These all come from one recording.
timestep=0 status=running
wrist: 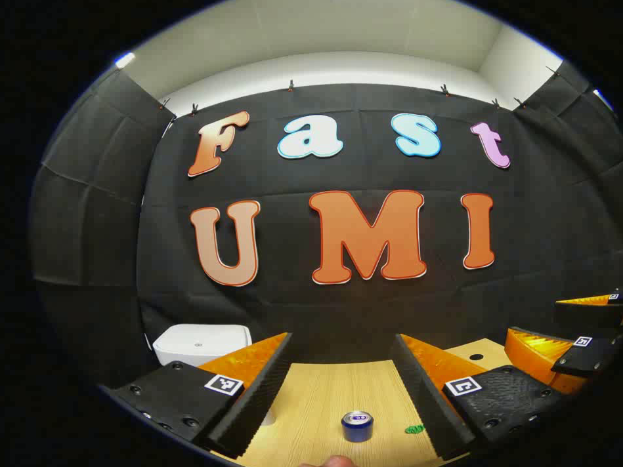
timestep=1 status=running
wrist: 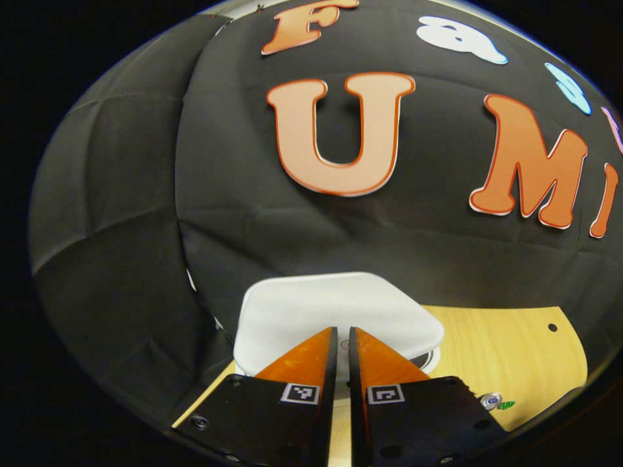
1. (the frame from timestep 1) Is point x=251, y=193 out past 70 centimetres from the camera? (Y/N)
N
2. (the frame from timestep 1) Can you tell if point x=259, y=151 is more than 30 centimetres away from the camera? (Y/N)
Y
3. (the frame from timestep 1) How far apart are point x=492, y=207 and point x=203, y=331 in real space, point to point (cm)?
I'd say 104.9 centimetres.
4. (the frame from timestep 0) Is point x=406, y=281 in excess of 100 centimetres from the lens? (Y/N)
N
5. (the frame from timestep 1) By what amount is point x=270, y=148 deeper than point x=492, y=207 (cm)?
The gap is 14.2 centimetres.
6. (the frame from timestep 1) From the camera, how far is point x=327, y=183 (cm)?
46.0 centimetres, roughly.
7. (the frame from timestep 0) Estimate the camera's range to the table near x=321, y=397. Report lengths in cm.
About 45.5 centimetres.
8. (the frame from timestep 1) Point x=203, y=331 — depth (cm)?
Roughly 68.2 centimetres.
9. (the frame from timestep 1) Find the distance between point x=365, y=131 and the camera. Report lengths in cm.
That's 36.7 centimetres.
